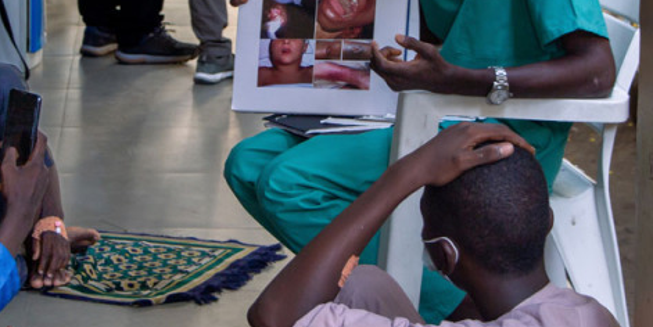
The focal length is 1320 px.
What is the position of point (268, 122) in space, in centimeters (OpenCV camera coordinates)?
(-16, -11, 352)

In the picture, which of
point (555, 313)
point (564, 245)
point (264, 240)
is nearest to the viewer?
point (555, 313)

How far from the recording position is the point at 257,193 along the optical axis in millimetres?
3319

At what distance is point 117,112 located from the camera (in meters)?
5.68

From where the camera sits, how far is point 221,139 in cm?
539

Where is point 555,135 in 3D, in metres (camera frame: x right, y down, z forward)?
(0.53, -0.07, 3.12)

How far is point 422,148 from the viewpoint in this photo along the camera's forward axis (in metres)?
2.27

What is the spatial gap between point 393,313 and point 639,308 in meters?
0.45

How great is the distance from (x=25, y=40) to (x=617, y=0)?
131 inches

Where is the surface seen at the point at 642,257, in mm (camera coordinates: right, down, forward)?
(478, 141, 2061)

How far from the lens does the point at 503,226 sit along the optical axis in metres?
2.16

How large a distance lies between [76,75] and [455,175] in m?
4.24

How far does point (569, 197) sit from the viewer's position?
3.26 meters

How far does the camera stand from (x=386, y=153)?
3.21m

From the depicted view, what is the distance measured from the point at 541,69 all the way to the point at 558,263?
0.58m

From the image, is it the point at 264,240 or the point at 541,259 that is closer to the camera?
the point at 541,259

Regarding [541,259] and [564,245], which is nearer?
[541,259]

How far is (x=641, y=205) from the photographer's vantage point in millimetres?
2060

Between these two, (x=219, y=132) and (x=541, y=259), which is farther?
(x=219, y=132)

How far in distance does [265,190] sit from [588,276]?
79 cm

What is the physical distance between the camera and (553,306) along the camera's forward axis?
6.76 feet

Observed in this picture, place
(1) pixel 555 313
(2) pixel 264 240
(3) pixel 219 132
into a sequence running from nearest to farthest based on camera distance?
1. (1) pixel 555 313
2. (2) pixel 264 240
3. (3) pixel 219 132

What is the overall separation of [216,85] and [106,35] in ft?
2.48
